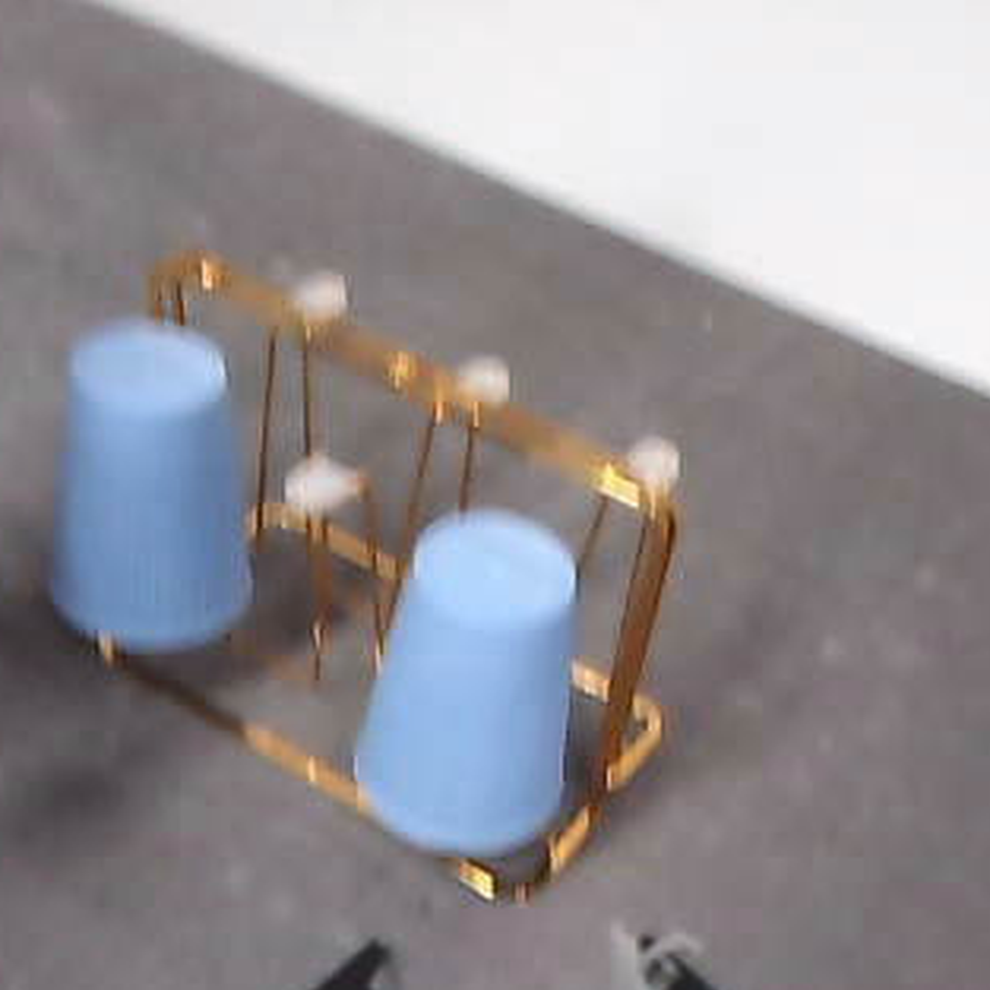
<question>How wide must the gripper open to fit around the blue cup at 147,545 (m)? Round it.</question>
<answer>0.06 m.</answer>
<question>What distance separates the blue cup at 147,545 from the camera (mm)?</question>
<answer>531 mm.</answer>
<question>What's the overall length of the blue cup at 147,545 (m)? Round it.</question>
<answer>0.13 m.</answer>
